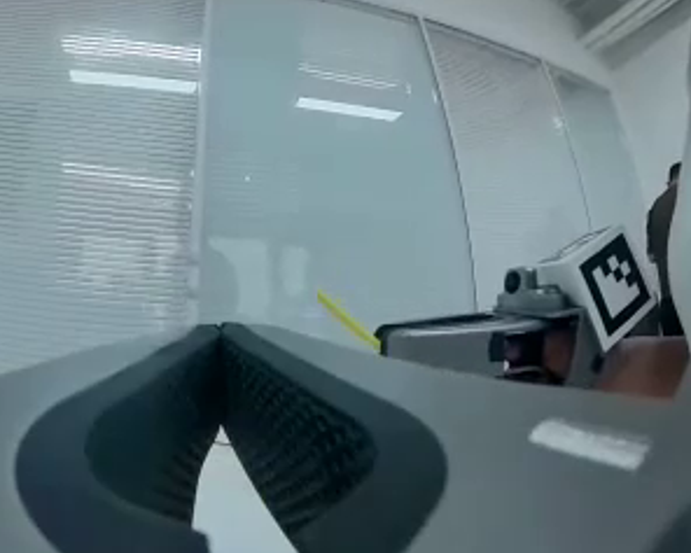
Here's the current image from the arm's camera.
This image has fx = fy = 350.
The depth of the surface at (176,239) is 972 millimeters.
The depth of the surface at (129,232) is 904 millimeters.
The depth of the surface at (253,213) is 1084 millimeters.
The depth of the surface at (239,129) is 1064 millimeters.
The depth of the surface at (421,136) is 1460 millimeters.
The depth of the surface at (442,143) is 1518 millimeters.
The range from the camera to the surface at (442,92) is 1552 millimeters.
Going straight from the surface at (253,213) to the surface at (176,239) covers 258 millimeters.
